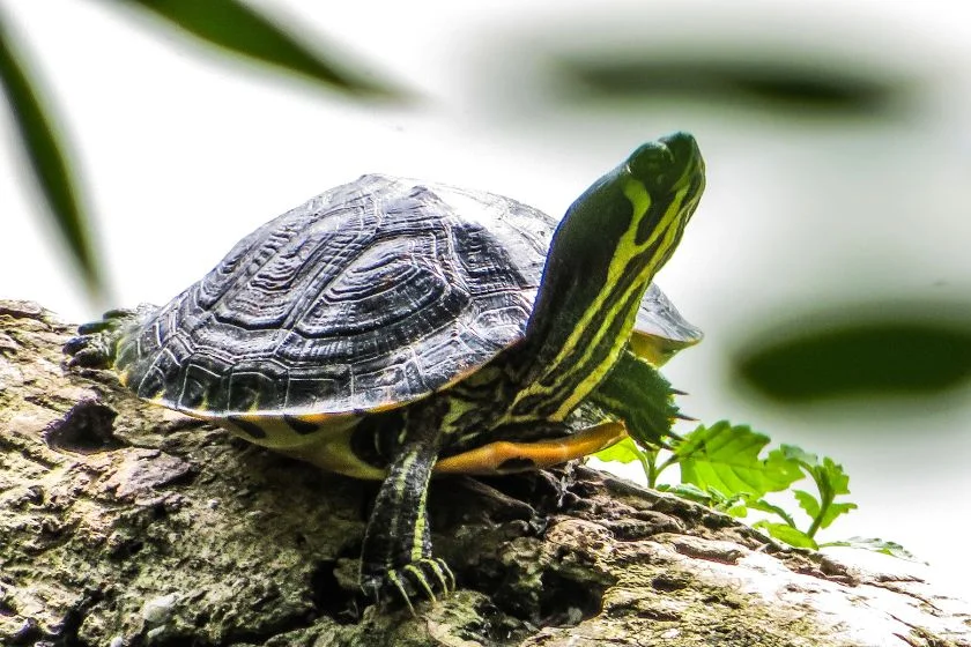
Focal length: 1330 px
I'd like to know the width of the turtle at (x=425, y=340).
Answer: 0.123m
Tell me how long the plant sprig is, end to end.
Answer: 0.110m
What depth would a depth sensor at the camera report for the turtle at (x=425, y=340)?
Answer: 0.385m
